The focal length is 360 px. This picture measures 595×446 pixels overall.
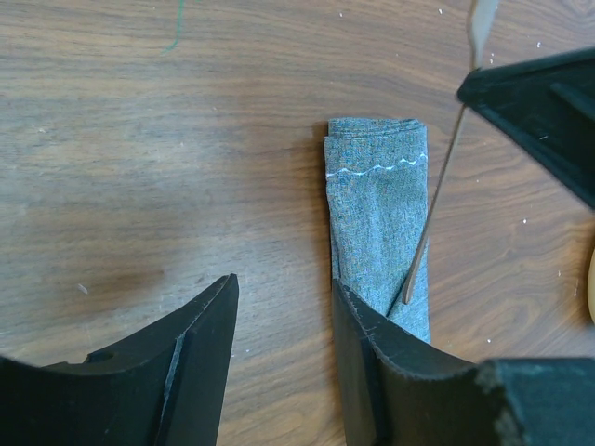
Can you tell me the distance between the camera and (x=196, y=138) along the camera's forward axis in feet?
0.682

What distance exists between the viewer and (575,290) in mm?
497

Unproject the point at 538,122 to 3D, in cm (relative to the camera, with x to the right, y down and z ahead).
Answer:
(9.6, -4.2, 14.6)

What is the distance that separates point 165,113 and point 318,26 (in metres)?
0.122

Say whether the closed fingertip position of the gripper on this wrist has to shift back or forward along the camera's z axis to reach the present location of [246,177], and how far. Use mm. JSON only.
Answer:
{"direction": "forward", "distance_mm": 78}

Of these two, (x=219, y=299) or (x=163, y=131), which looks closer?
(x=219, y=299)

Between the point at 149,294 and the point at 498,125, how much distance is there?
195mm

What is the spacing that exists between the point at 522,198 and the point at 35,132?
440mm

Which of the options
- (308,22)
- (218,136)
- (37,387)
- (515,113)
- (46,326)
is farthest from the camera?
(308,22)

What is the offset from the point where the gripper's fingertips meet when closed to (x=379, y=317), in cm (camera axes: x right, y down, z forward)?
(2.9, 0.1, -4.7)

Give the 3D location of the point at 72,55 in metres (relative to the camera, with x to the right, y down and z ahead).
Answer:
(-0.111, -0.082, 0.173)

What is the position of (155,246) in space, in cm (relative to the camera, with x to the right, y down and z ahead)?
(-8.2, 1.1, 20.1)

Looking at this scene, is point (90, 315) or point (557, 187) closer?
point (90, 315)

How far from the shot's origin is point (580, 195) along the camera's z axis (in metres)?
0.137

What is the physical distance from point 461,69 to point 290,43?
0.594 ft

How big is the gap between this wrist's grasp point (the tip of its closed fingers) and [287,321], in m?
0.111

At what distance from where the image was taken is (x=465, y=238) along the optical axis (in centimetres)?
35.2

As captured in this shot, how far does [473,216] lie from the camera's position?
0.357 metres

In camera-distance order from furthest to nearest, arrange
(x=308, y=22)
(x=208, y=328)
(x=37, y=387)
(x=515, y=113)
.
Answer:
(x=308, y=22) → (x=515, y=113) → (x=208, y=328) → (x=37, y=387)

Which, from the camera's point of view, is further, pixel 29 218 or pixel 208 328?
pixel 29 218

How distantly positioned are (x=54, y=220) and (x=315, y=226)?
0.153 m

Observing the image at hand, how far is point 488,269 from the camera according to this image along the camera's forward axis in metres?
0.378

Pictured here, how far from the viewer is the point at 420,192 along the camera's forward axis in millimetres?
271

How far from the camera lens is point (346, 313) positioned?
10.4 centimetres

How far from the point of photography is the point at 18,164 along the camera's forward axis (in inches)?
6.52

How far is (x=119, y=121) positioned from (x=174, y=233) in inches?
2.58

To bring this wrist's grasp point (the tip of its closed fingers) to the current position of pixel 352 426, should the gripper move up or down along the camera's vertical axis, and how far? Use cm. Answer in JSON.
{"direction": "down", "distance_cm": 2.5}
